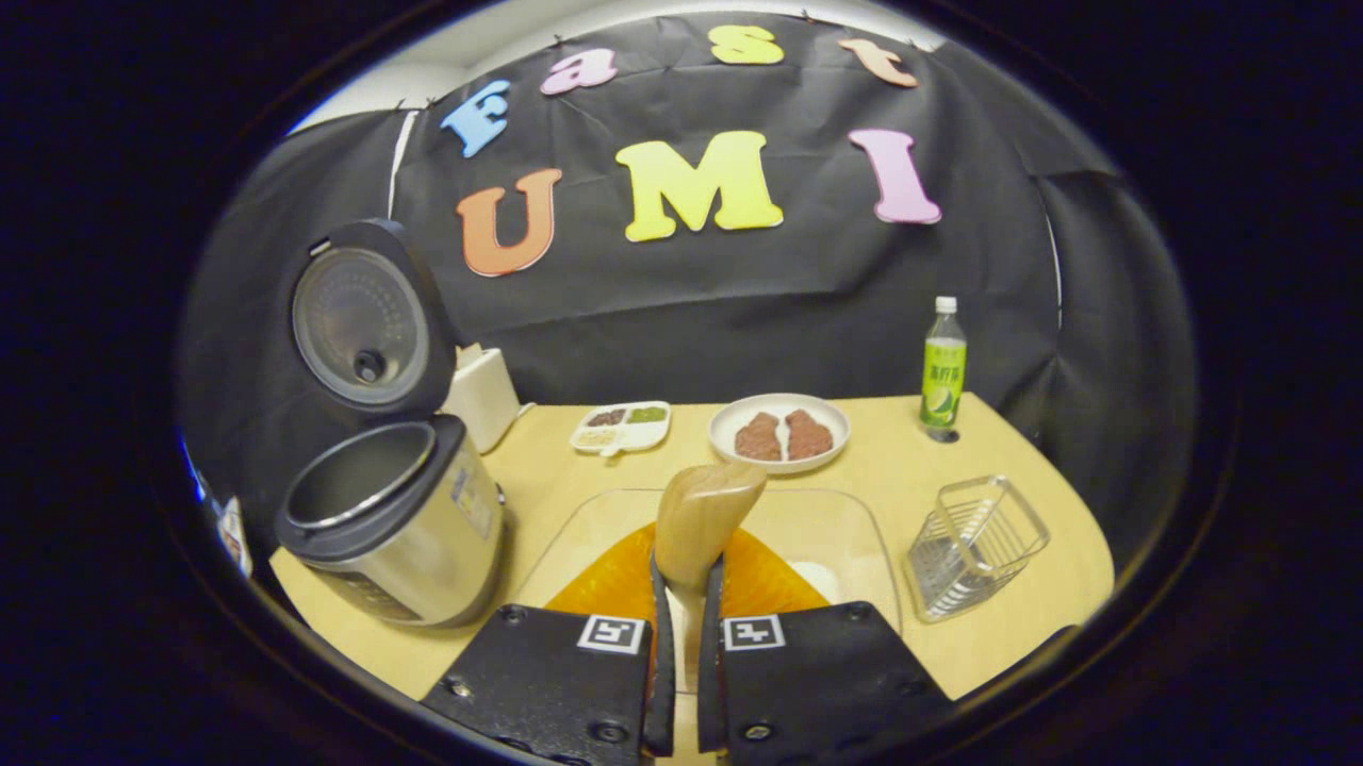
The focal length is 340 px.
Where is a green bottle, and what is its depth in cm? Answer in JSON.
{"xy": [941, 366], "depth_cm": 38.6}
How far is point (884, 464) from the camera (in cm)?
39.2
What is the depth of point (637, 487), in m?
0.42
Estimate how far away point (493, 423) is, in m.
0.57
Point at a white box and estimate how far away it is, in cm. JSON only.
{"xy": [480, 395], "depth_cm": 54.5}
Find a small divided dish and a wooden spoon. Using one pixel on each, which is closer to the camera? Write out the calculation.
Small divided dish: pixel (622, 426), depth ≈ 58.3 cm
Wooden spoon: pixel (705, 509), depth ≈ 9.7 cm
Depths: 9.7 < 58.3
Answer: wooden spoon
